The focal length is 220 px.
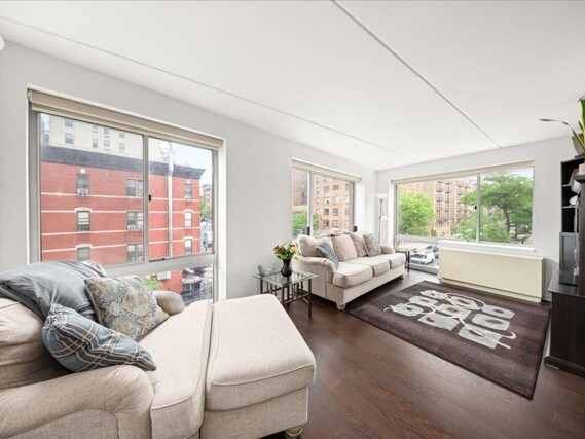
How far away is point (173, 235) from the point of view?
248cm

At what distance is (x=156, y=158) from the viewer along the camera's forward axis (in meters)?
2.35

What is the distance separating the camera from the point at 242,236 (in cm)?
281

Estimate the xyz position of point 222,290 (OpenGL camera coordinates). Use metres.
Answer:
(-0.87, -0.89, -2.73)

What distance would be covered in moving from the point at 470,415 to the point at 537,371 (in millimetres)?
880

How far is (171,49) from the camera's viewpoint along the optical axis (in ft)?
5.09

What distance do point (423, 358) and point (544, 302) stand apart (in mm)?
2703

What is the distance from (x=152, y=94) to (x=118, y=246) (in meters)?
1.52

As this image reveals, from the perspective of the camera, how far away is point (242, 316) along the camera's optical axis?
161cm

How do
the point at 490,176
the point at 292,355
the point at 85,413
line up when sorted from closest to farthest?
the point at 85,413, the point at 292,355, the point at 490,176

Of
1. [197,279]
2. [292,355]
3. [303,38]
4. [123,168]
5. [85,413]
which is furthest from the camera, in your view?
[197,279]

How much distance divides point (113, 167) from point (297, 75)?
1.90m

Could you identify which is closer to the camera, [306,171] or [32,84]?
[32,84]

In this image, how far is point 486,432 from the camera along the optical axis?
4.00 feet

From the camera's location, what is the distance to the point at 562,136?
2.96 meters

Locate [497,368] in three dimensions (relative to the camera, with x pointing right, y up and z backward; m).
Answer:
(1.62, -1.18, -1.69)

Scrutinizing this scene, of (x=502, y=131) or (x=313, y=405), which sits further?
(x=502, y=131)

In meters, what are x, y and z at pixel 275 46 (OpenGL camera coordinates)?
(-0.12, 1.18, -1.48)

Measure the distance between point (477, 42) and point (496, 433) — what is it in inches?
93.3

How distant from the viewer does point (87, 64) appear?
5.79 feet

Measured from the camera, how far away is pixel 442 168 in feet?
13.8

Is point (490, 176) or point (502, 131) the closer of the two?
point (502, 131)

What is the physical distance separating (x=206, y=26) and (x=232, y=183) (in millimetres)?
1577
